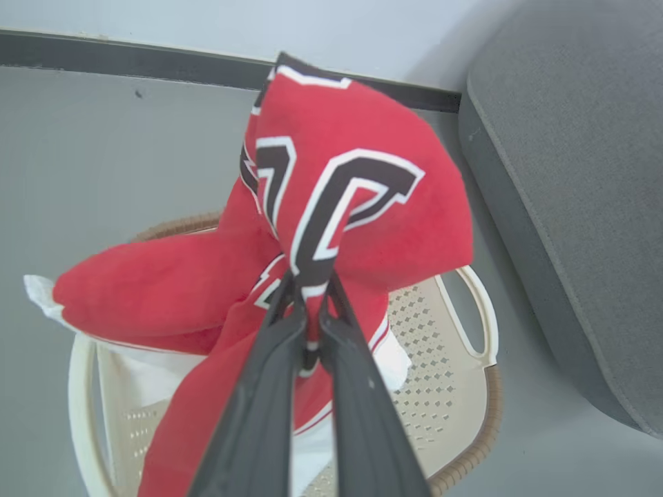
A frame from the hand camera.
Seen from the camera, the dark skirting strip @ (x=38, y=55) lies at a depth of 15.3 in.
Comparing the spot at pixel (x=501, y=166) with the spot at pixel (x=139, y=51), the nearer to the camera is the spot at pixel (x=139, y=51).
The spot at pixel (x=191, y=31) sits 16.7 in from the camera.
In this image, the depth of the spot at pixel (x=152, y=53) is roughly 16.9 in.
The distance from the spot at pixel (x=452, y=405) to the dark skirting strip @ (x=38, y=55) is 24.2 in.
The spot at pixel (x=131, y=170) has a depth from the camera of 15.5 in.
